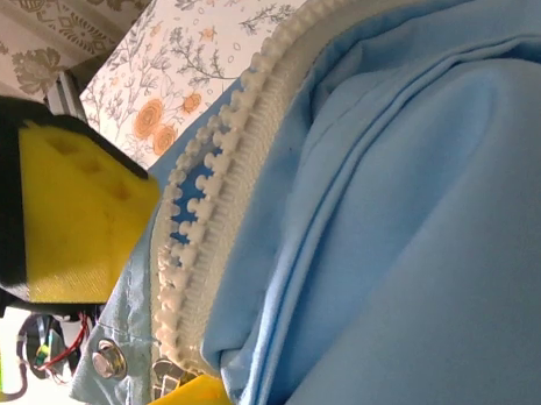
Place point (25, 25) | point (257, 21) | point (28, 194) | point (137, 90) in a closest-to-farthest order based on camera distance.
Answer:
point (28, 194), point (257, 21), point (137, 90), point (25, 25)

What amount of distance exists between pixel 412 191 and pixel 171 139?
0.336 metres

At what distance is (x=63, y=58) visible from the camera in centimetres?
55.8

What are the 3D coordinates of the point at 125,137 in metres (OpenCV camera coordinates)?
(-0.137, -0.061, 0.423)

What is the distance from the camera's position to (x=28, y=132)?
126 mm

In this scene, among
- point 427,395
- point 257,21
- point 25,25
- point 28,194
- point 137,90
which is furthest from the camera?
point 25,25

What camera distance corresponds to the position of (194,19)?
419mm

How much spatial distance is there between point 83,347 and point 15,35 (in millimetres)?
387

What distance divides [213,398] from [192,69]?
35.5cm

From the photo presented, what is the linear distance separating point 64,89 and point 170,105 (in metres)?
0.232

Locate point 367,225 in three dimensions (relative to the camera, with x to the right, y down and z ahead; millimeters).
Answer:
(13, 3, 62)

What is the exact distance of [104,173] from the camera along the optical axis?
0.419ft

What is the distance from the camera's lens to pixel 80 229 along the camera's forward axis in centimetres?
12.4

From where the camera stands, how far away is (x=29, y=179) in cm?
12.9

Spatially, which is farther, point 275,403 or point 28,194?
point 28,194

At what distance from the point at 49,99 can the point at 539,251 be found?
614 millimetres

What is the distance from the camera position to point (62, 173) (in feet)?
0.403

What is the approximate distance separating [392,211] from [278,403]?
0.030 m

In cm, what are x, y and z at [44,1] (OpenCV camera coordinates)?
(-25.8, -23.0, 51.0)

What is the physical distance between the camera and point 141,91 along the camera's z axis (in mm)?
432

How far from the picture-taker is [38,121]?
5.24 inches

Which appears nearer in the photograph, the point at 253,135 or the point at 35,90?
the point at 253,135

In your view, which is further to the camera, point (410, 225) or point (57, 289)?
point (57, 289)
